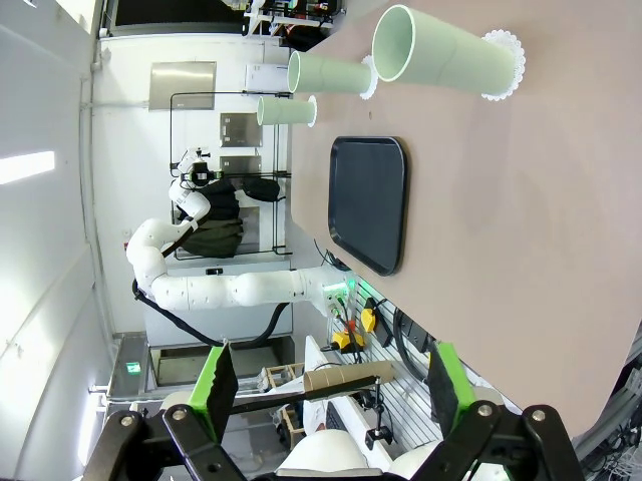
The distance from the camera to point (280, 264) comes out to 14.8 feet.
Comparing how far point (402, 318) and point (82, 137) are from the camera, the farther is point (82, 137).
Point (194, 246) sits 13.5 feet from the camera.
From the viewpoint of this photo, point (539, 34) is 1.0 feet away.
Seen from the camera, point (143, 172) lies at a depth of 12.8 feet.
